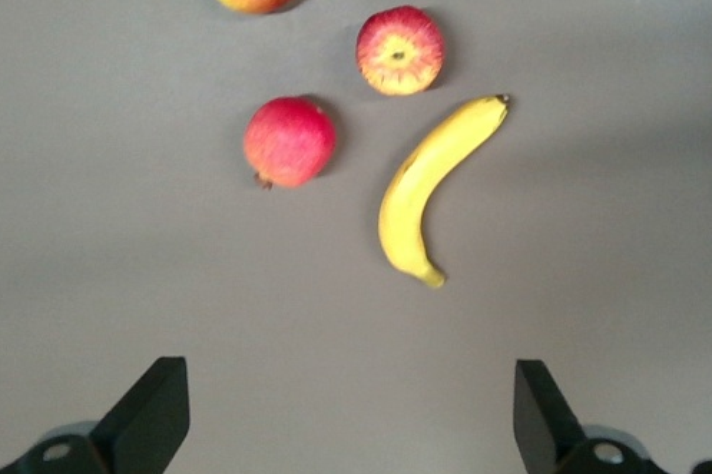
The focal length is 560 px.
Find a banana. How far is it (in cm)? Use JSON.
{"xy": [431, 188], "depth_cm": 49.8}
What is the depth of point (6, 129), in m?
0.562
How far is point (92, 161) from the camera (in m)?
0.560
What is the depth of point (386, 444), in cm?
60.4
